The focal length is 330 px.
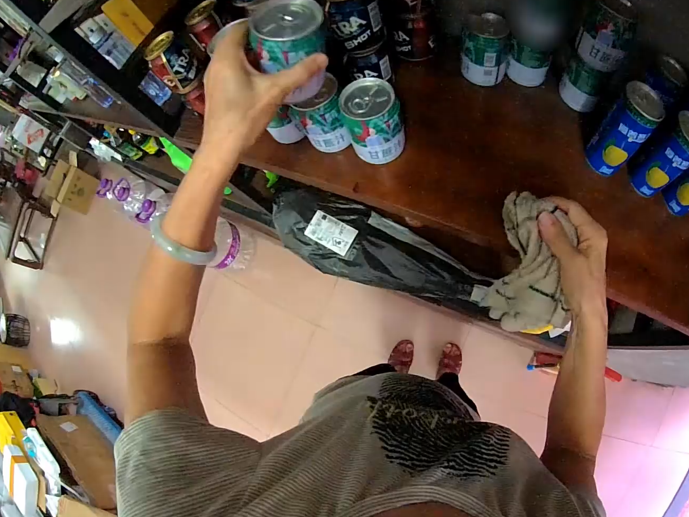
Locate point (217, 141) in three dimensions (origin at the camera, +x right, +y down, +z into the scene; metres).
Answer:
(-0.096, -0.086, 0.218)

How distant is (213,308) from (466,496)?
5.048 feet

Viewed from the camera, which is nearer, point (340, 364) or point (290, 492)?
point (290, 492)

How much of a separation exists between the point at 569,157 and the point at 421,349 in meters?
1.05

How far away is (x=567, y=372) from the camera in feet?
0.93

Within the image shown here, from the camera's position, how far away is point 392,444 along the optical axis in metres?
0.25

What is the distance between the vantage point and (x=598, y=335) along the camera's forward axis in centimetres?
24.4

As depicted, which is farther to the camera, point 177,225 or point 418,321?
point 418,321

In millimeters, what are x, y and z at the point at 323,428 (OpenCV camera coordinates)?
(-19, 143, 247)

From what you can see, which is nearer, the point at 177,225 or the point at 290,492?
the point at 290,492

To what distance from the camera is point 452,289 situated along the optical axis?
762mm

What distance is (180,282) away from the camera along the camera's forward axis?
10.12 inches

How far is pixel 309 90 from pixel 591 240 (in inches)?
12.10

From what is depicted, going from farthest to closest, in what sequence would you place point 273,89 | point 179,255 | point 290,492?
point 179,255 → point 273,89 → point 290,492

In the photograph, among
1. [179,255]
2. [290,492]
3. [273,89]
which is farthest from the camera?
[179,255]

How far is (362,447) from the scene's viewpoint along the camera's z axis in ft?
0.77

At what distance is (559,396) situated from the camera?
0.30 meters

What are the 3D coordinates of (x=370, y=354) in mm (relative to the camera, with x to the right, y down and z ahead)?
(103, 391, 1278)

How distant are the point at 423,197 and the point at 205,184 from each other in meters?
0.27

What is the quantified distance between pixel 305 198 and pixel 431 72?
0.55 m

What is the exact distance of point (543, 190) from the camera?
355 millimetres

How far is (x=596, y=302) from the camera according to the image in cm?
23.8

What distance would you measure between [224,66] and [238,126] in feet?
0.18
